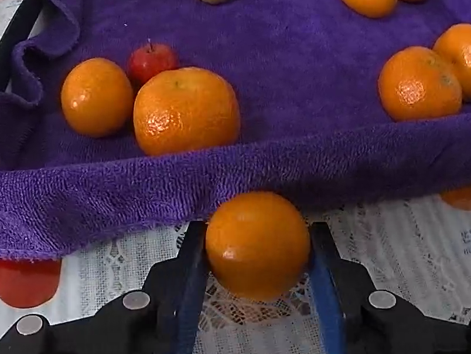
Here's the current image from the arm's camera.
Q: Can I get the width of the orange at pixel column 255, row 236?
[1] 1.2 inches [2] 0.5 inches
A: 1
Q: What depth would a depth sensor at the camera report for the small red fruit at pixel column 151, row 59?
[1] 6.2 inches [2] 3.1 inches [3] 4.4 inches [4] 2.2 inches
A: 1
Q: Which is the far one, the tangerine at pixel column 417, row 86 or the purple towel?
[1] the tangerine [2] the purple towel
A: 1
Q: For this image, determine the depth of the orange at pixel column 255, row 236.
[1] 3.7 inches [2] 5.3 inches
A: 1
